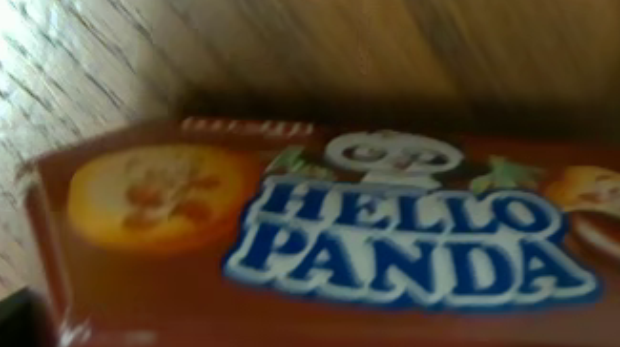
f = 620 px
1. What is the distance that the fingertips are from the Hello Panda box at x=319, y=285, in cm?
About 4.2 cm.
